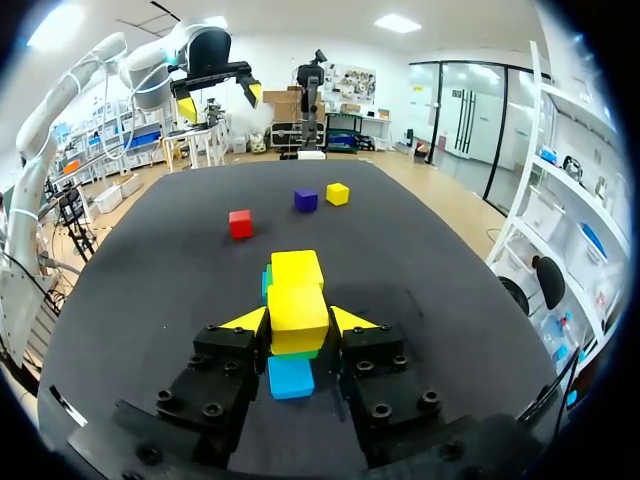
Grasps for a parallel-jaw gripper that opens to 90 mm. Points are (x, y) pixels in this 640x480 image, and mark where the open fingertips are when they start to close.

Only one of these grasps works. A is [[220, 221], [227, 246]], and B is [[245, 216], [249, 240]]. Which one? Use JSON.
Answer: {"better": "B", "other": "slips"}

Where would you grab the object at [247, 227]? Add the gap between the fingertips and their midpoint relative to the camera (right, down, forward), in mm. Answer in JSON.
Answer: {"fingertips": [[225, 231], [258, 226]], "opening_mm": 51, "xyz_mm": [-95, -7, 305]}

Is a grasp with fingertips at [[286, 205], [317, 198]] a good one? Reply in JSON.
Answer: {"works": true}

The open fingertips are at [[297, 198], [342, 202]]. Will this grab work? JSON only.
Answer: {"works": false, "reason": "slips"}

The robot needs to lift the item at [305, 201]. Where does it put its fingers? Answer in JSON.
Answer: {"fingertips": [[288, 203], [322, 204]]}

